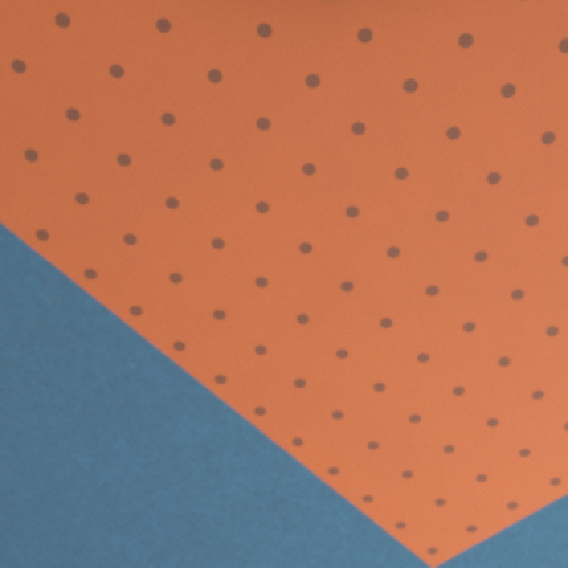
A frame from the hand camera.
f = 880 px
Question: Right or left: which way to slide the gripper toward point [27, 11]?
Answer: I'd say left.

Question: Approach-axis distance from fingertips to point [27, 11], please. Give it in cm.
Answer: About 24.7 centimetres.

